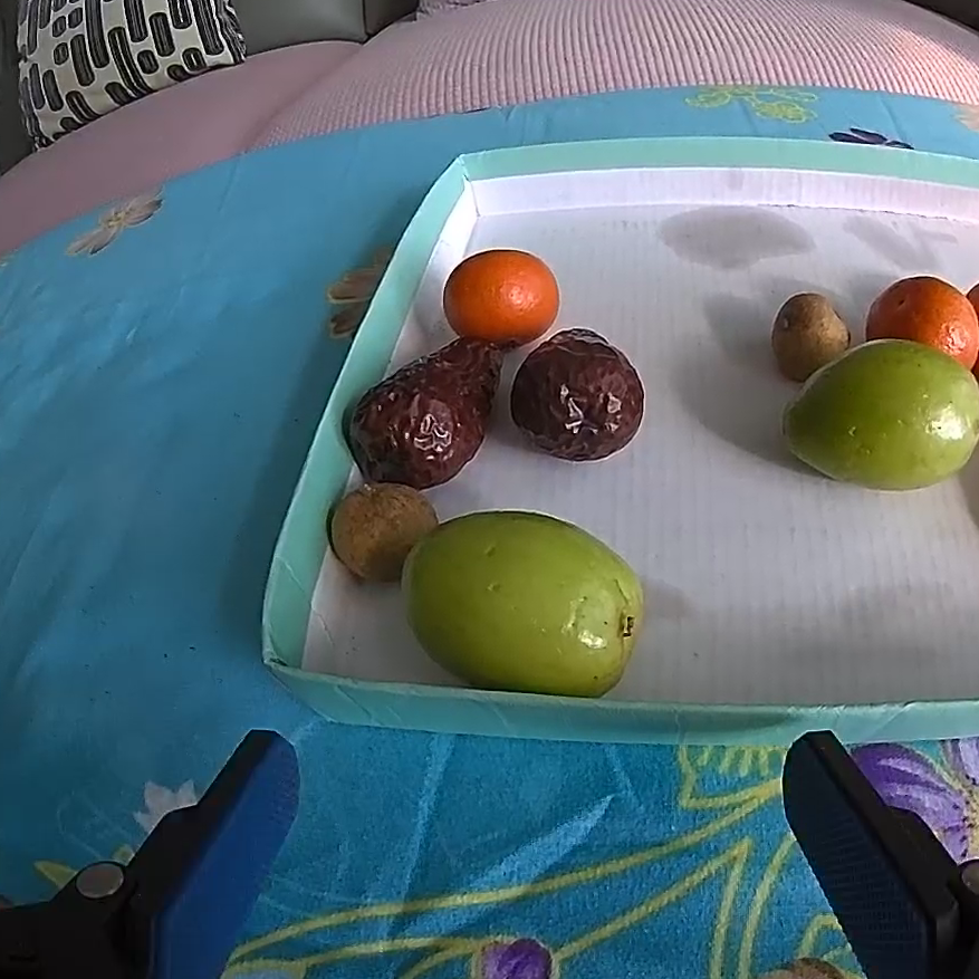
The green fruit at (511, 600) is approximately 0.05 m in width.
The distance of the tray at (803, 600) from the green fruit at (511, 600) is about 0.07 m.
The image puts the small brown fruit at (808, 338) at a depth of 0.18 m.
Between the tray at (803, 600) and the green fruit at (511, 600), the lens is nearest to the green fruit.
